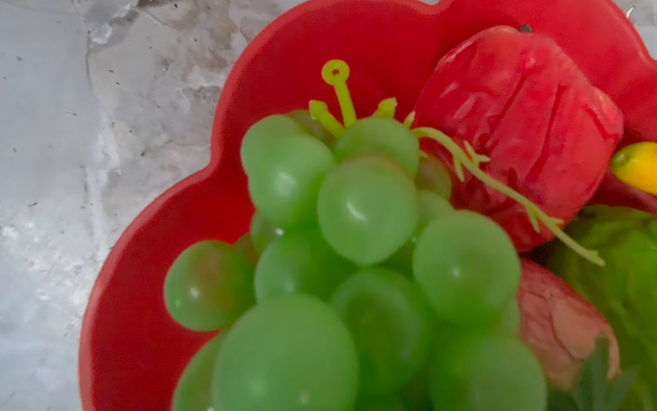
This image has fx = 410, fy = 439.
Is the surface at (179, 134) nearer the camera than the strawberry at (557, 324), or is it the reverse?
The strawberry at (557, 324) is nearer the lens.

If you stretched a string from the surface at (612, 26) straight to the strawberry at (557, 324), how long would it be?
My estimate is 0.107 m.

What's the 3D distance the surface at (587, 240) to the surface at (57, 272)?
They're about 0.193 m apart.

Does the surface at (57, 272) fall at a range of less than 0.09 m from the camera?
no

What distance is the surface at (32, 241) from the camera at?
The camera is 0.169 m from the surface at (32, 241).

